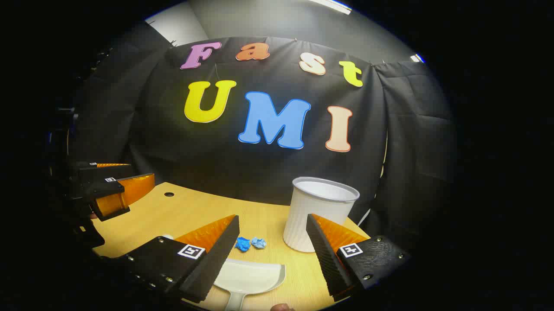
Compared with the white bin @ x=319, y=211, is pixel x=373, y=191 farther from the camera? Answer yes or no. yes
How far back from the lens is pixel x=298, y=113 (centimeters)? 68.0
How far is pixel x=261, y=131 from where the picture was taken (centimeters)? 66.7
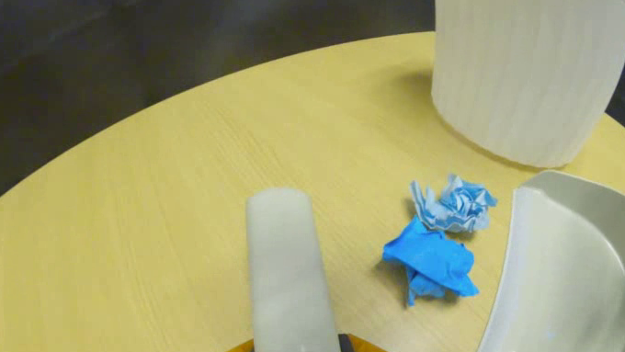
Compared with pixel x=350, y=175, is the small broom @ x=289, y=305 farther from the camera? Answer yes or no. no
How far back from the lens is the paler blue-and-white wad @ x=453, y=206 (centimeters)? 18.1
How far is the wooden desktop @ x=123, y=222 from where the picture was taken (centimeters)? 20.5
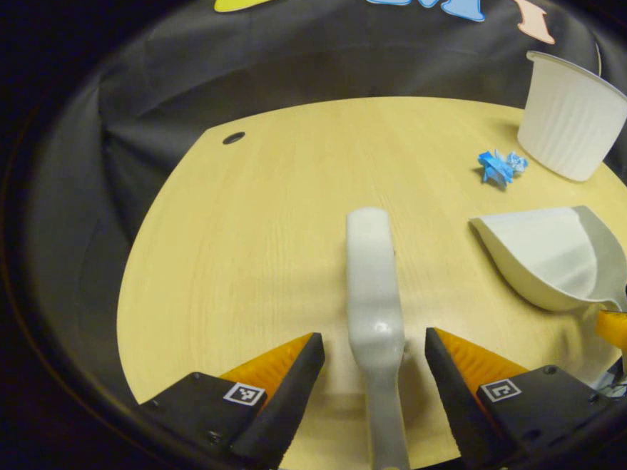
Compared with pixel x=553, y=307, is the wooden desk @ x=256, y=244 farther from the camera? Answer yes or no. yes
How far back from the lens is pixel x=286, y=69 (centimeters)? 42.3
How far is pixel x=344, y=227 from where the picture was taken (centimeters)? 24.6
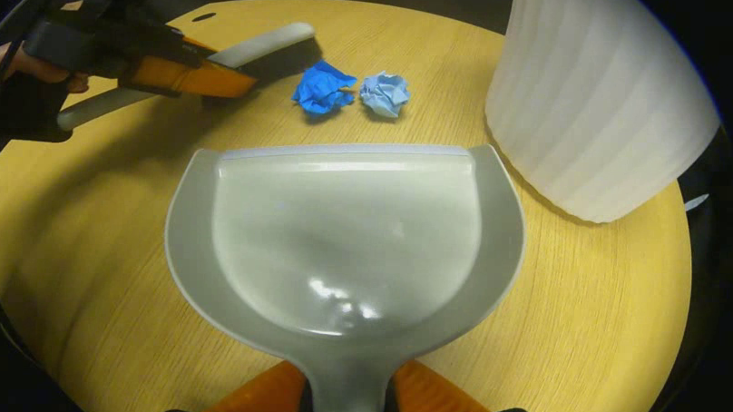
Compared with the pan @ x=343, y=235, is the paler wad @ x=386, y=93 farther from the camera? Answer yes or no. yes
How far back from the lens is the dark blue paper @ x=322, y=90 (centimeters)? 21.7
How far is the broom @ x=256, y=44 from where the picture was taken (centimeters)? 22.6
